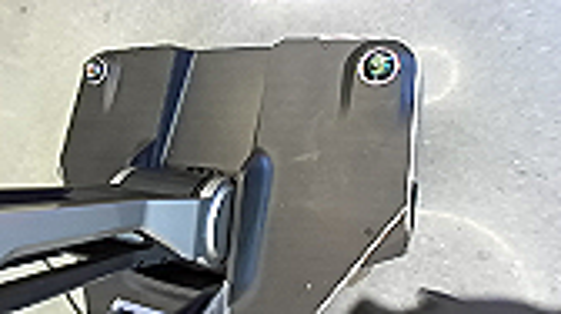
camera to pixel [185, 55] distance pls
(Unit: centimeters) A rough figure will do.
58 cm

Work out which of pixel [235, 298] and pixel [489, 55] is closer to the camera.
pixel [235, 298]

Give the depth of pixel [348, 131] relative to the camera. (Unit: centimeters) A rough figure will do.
43 cm

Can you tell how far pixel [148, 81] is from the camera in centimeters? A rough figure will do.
57 cm

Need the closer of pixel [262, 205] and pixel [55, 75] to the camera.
pixel [262, 205]

